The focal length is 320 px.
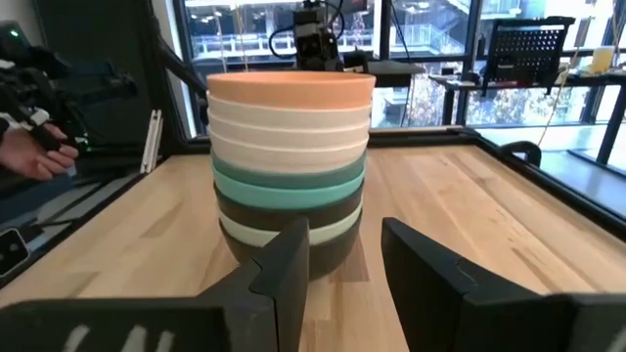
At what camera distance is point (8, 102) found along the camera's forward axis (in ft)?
1.824

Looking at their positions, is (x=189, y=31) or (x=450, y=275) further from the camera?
(x=189, y=31)

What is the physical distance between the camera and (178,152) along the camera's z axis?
30.09 inches

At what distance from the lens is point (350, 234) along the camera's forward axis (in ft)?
0.984

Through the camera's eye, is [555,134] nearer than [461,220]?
No

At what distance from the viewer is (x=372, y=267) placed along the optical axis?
36.8 centimetres

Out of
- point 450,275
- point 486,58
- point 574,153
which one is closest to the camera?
point 450,275

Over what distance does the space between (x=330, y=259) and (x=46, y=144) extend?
68.7 cm

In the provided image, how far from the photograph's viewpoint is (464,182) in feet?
1.876

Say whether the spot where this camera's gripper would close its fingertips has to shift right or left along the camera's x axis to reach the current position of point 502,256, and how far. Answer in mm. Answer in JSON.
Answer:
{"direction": "right", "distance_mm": 208}

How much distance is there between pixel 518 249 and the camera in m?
0.388

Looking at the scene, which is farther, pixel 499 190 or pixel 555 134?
pixel 555 134

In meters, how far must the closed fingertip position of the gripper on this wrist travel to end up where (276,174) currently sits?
0.148

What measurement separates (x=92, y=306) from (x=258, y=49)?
3.876 meters

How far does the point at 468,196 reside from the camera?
523 mm

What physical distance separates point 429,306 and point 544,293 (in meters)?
0.336

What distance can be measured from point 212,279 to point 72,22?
3.016 metres

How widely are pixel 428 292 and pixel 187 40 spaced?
409.0 centimetres

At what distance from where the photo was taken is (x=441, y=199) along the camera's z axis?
0.512 meters

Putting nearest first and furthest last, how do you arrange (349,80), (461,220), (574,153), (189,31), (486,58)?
(349,80)
(461,220)
(486,58)
(574,153)
(189,31)

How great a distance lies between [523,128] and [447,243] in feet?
13.563

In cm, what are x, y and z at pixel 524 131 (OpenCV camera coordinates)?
(240.7, -53.4, 369.7)

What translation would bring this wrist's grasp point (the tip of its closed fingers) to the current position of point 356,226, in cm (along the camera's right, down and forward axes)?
(2.6, 2.9, 20.0)

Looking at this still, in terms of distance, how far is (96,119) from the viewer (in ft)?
2.575

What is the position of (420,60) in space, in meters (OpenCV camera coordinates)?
(1.194, -1.374, 3.736)

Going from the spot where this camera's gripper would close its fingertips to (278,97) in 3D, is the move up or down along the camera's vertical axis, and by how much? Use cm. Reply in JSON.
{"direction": "up", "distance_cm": 7.5}

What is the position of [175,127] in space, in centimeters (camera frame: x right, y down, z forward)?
(-33.3, -11.6, 74.3)
